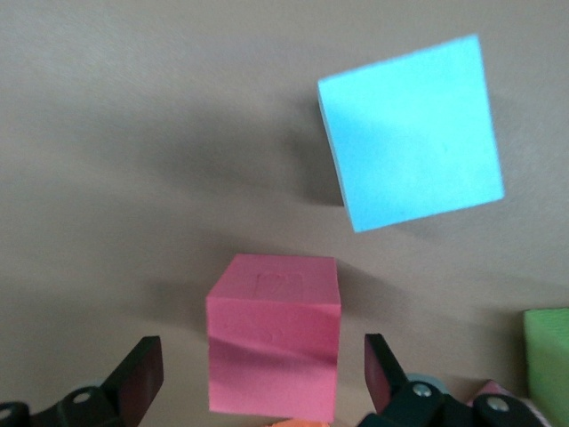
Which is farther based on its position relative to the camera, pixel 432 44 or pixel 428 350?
pixel 428 350

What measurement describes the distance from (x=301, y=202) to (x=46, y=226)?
164 mm

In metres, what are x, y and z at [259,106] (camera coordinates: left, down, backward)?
(0.015, -0.060, -0.188)

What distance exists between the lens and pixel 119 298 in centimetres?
22.1

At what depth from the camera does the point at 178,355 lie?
0.731ft

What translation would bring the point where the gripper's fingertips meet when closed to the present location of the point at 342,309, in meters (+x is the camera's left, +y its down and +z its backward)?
(-0.044, -0.003, -0.042)

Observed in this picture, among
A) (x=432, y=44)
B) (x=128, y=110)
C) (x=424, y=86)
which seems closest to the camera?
(x=424, y=86)

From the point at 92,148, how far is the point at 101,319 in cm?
11.1

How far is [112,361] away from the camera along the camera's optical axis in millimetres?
230

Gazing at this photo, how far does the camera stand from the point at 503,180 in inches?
7.10

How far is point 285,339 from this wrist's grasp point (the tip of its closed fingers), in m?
0.027

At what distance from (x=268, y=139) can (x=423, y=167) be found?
9.1 cm

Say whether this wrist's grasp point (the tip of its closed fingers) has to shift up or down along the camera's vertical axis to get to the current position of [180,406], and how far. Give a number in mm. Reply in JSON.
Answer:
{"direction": "down", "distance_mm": 69}

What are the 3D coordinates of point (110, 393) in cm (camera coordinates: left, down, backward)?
(5.7, 5.8, -11.1)

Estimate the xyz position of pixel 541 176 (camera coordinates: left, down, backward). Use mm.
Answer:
(-133, -20, -177)

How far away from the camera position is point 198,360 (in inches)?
8.73

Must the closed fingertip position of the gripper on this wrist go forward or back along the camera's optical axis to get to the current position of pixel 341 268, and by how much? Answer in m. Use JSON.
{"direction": "forward", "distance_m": 0.036}

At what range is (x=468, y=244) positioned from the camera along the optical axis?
0.188 m

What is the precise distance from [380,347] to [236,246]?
0.338 feet

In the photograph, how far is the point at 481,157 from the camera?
0.412ft

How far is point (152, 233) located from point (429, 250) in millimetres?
163

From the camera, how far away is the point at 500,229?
7.27 inches

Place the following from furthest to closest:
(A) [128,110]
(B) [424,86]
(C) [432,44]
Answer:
(A) [128,110]
(C) [432,44]
(B) [424,86]

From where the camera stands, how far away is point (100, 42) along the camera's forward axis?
0.631 ft

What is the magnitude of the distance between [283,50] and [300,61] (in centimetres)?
1.1

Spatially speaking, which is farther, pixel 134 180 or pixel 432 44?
pixel 134 180

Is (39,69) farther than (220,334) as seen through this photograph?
Yes
